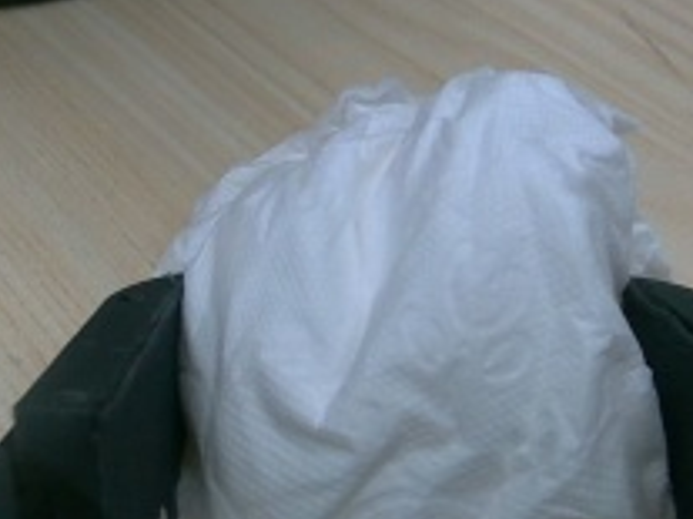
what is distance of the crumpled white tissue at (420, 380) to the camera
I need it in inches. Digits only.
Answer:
2.7
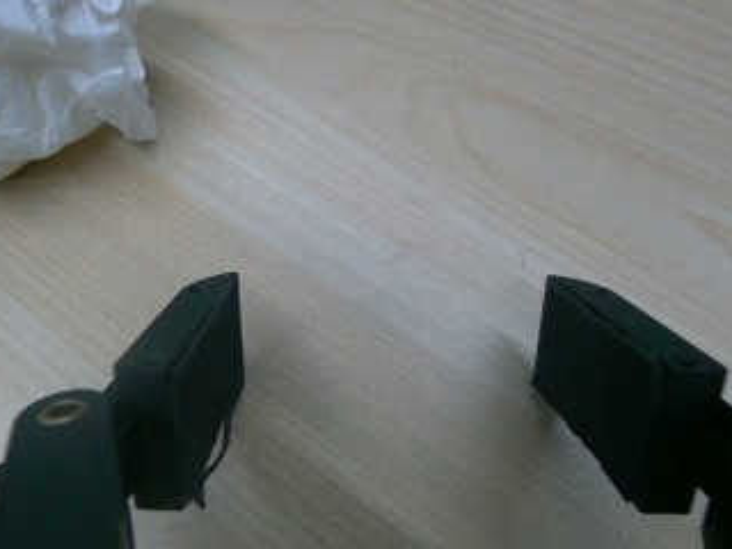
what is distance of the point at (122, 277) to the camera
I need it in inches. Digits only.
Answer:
4.5
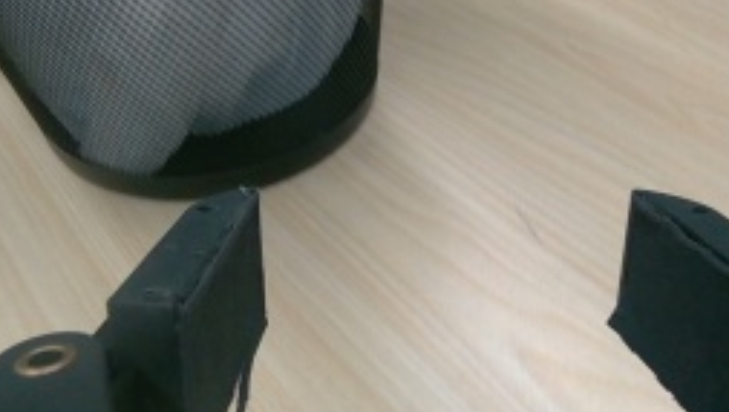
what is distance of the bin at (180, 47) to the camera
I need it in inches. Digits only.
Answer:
10.0
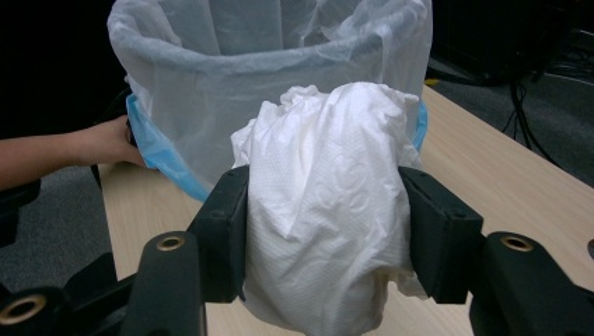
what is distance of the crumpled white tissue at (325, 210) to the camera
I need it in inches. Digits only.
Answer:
3.0
